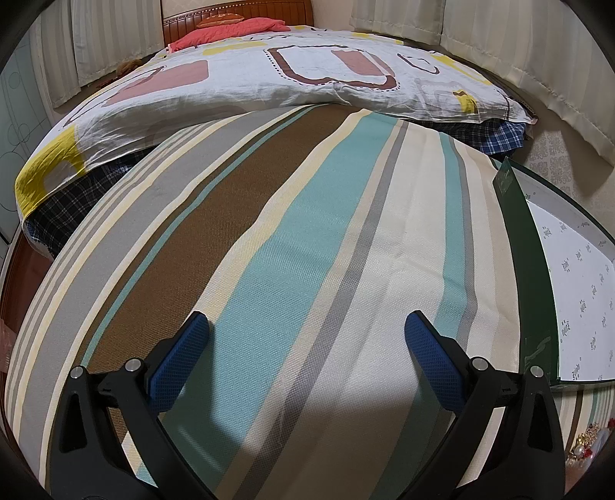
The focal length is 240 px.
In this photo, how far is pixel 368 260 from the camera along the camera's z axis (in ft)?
0.435

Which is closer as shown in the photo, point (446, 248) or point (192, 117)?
point (446, 248)

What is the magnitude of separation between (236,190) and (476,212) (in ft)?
0.646

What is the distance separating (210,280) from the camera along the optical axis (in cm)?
12.6

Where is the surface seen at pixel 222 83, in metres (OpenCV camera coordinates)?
(-0.129, -0.248, 0.277)

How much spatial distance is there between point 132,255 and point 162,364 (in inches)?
4.19

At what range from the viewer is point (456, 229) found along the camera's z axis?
15.0 cm

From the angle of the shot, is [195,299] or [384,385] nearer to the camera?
[384,385]

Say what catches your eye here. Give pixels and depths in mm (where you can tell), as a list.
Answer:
- patterned quilt (269, 77): 304 mm
- shallow dark green box (527, 269)

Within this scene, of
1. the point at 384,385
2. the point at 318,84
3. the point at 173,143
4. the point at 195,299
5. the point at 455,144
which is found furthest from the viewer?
the point at 318,84

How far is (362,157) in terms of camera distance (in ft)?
0.653

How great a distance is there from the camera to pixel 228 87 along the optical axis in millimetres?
275

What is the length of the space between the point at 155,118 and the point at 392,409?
1.309ft

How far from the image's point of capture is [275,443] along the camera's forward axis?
78 mm

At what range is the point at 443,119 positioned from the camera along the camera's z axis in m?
0.415

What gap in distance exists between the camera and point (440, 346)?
0.250ft

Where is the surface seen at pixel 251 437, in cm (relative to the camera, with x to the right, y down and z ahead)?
(-2.5, 8.4, 7.9)

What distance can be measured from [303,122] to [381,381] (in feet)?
0.857
